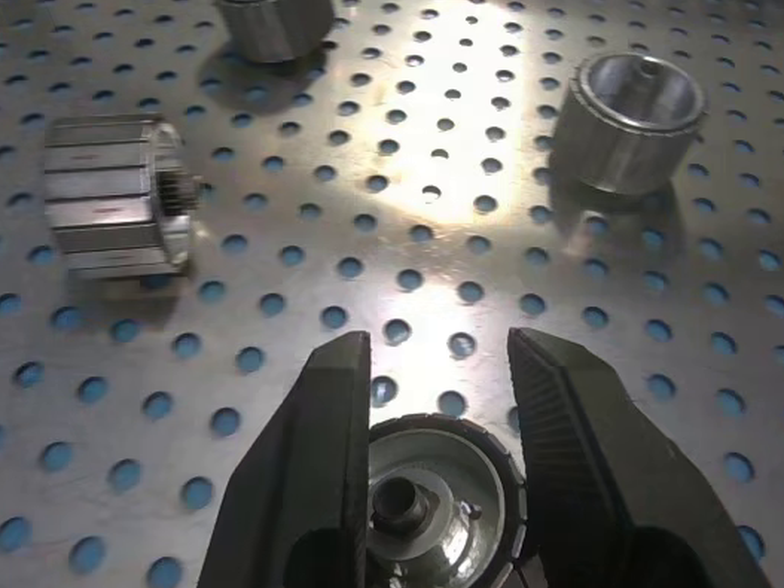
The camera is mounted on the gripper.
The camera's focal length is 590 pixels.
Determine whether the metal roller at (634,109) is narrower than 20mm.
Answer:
no
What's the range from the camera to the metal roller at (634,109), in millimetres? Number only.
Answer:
168
